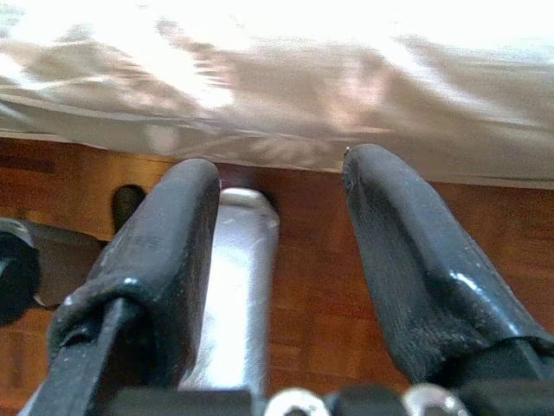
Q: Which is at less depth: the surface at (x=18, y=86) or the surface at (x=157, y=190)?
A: The surface at (x=157, y=190).
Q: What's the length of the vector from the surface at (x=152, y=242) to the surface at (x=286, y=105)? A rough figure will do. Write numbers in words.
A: Twenty-two centimetres.
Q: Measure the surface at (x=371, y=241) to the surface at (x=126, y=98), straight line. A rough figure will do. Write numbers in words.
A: Twenty-four centimetres.
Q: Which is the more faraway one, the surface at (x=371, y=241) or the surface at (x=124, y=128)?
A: The surface at (x=124, y=128).
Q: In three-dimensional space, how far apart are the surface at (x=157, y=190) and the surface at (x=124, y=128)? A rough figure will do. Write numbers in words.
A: Twenty-seven centimetres.
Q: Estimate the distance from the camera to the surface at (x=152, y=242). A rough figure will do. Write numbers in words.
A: Six centimetres.
